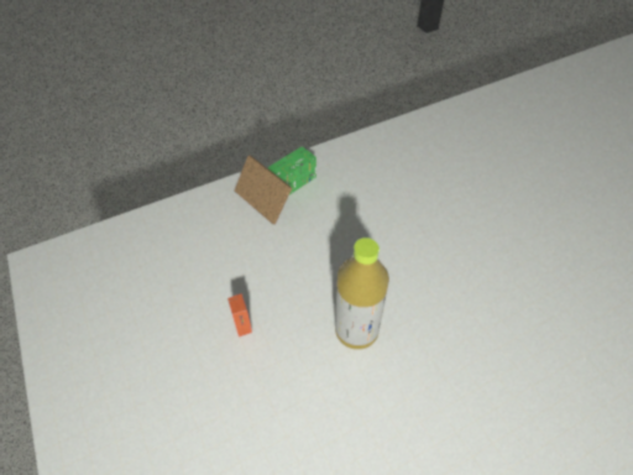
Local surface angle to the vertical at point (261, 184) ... 36°
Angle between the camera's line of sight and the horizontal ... 51°
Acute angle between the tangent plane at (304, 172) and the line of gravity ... 1°
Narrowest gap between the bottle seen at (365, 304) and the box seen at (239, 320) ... 12.7 cm
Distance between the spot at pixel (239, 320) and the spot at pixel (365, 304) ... 19.5 cm
